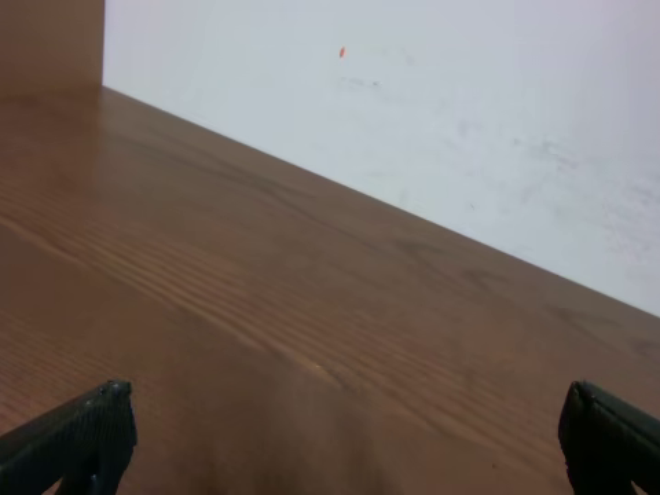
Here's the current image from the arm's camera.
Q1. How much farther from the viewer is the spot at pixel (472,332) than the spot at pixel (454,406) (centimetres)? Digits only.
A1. 8.8

